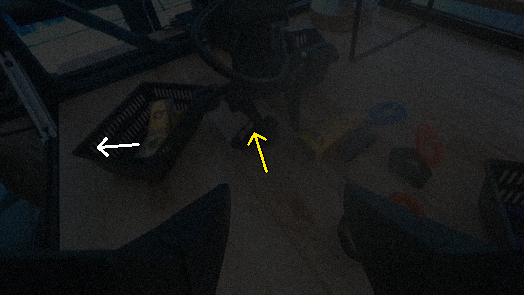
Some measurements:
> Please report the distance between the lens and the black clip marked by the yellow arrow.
14.3 inches.
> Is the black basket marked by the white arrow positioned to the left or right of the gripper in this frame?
Left.
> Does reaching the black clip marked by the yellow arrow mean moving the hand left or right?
Left.
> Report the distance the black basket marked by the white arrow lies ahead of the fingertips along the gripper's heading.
8.9 inches.
